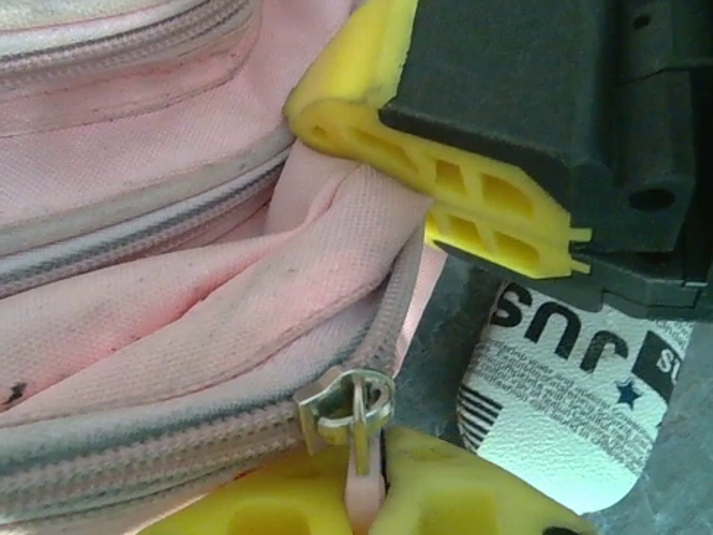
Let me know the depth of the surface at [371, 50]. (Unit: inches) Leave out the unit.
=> 3.8
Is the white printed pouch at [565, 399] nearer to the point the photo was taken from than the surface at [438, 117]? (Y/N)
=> N
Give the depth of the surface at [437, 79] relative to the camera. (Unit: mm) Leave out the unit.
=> 89
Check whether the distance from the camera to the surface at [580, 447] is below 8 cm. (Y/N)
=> N
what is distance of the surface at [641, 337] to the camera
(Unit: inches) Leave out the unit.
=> 6.9
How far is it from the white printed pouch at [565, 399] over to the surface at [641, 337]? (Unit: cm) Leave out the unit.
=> 3.2
